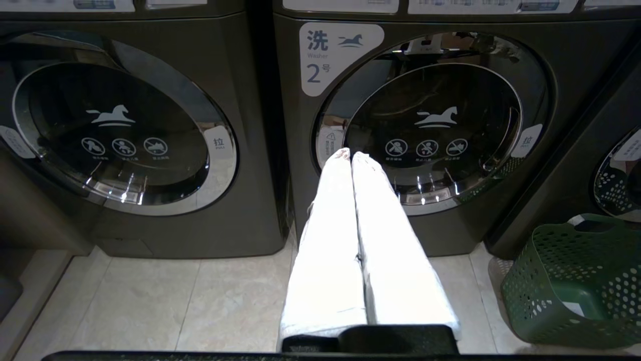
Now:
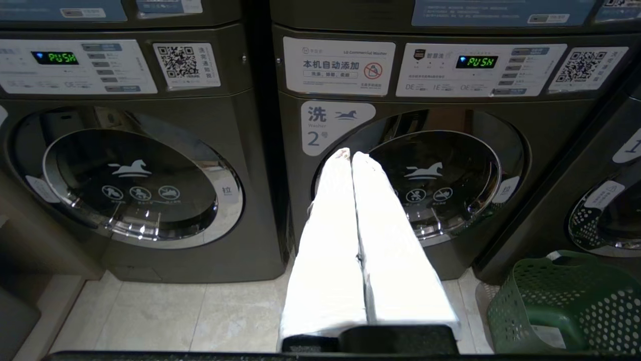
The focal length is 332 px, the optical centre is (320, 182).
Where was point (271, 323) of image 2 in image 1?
[269, 300]
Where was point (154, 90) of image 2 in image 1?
[131, 8]
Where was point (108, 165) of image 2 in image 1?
[87, 111]
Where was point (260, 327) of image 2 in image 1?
[258, 304]
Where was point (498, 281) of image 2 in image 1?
[512, 255]
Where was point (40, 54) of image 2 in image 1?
out of view
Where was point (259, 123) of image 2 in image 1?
[253, 58]
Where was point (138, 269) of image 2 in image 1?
[127, 242]
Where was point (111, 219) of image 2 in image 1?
[90, 179]
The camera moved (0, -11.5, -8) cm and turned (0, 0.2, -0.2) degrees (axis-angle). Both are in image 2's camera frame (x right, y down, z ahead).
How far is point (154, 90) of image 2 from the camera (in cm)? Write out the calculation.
In image 1: (131, 8)
Lens distortion: small
Corrected for the turn = (131, 8) rotated by (0, -0.2, 0.2) degrees = (130, 7)
Disparity in y = 7 − 90 = -83 px
Pixels from centre = 7 − 182 = -175 px
Depth = (focal length × move down − pixels from centre × move ahead) / disparity = (332 × (-11.5) − (-175) × (-8)) / (-83) = (-3818 − 1400) / (-83) = -5218 / (-83) = 62.9 cm
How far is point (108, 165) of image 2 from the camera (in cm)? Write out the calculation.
In image 1: (87, 111)
Lens distortion: small
Corrected for the turn = (87, 111) rotated by (0, -0.2, 0.2) degrees = (86, 110)
Disparity in y = 110 − 165 = -55 px
Pixels from centre = 110 − 182 = -72 px
Depth = (focal length × move down − pixels from centre × move ahead) / disparity = (332 × (-11.5) − (-72) × (-8)) / (-55) = (-3818 − 576) / (-55) = -4394 / (-55) = 79.9 cm
